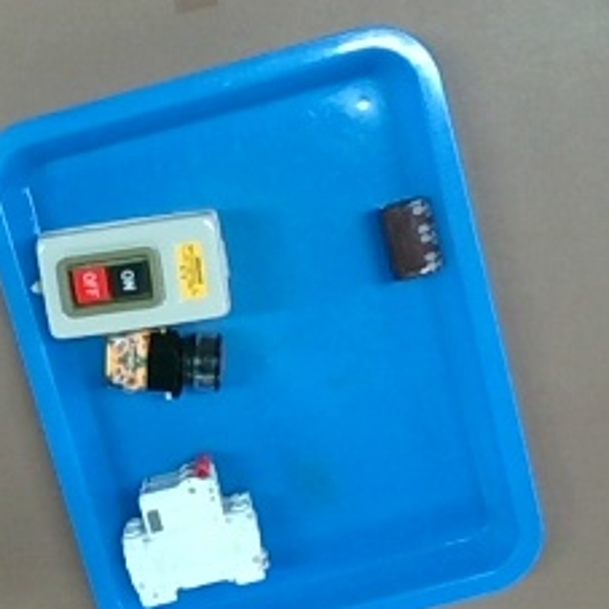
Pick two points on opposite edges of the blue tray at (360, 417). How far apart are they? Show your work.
True size ≈ 26.3 cm
Opposite edges: (38, 409), (488, 295)
Size in pixels = √((488 − 38)² + (409 − 295)²) = 464 px
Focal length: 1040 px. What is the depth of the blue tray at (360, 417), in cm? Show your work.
Distance from the camera = focal length × true size ÷ size in pixels = 1040 × 26.3 ÷ 464 = 58.9 cm
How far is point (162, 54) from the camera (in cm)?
59.4
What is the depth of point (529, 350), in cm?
61.8
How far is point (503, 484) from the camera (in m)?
0.61
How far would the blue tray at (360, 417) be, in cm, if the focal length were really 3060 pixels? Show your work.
Distance from the camera = focal length × true size ÷ size in pixels = 3060 × 26.3 ÷ 464 = 173.4 cm
